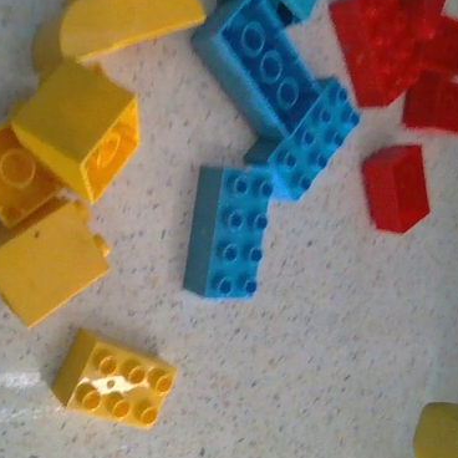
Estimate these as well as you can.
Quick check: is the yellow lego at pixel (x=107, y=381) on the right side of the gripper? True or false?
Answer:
False
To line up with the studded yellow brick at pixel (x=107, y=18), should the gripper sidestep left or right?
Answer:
Left
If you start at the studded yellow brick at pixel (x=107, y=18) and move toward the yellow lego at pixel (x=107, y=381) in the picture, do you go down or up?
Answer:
Down
